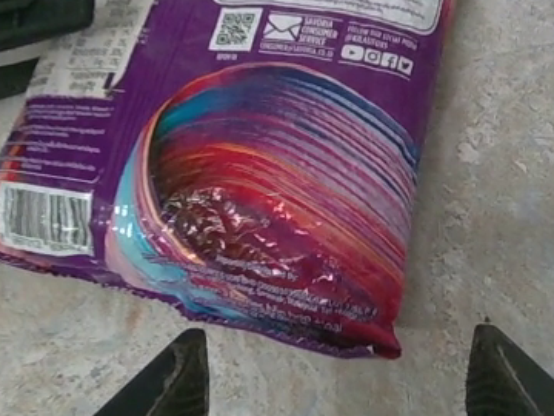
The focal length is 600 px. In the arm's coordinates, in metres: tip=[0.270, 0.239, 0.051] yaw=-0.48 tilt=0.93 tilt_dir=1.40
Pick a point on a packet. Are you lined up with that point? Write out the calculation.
Packet: pixel (210, 156)
Spot straight below the gripper: (414, 373)
Error right in the picture ≈ -0.034 m
Error up in the picture ≈ 0.044 m
Picture right, in the arm's axes = (cos(yaw), sin(yaw)) = (cos(-0.48), sin(-0.48)) = (0.887, -0.462)
Picture up, in the arm's axes = (-sin(yaw), cos(yaw)) = (0.462, 0.887)
Move = error right × picture right + error up × picture up = -0.034 × (0.887, -0.462) + 0.044 × (0.462, 0.887) = (-0.010, 0.055) m
Goal = tip + move = (0.270, 0.239) + (-0.010, 0.055) = (0.260, 0.294) m
Length of the move = √((-0.010)² + 0.055²) = 0.056 m
Lined up (within 0.02 m)? 0.056 ≥ 0.02, so no
